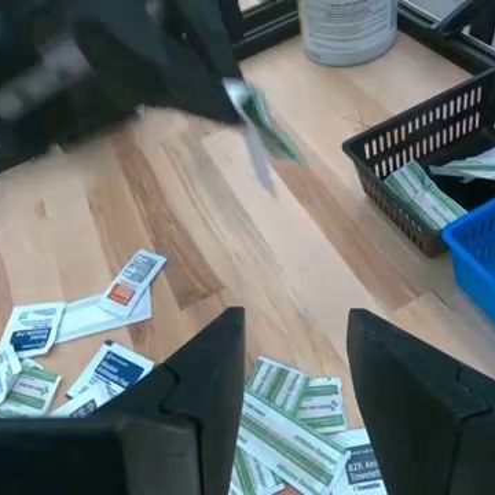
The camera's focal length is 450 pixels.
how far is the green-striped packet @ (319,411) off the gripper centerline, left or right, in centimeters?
About 3.0cm right.

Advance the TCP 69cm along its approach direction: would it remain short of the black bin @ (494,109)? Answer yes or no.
no

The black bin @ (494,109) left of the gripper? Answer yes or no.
no

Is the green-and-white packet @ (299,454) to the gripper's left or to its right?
Looks like right.

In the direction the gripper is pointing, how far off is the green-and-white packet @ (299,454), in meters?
Roughly 0.113m.

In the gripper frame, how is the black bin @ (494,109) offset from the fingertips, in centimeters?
Move 19.2cm right, 3.4cm up and 29.8cm forward.

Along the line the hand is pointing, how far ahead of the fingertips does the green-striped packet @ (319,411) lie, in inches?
5.3in along the approach axis.

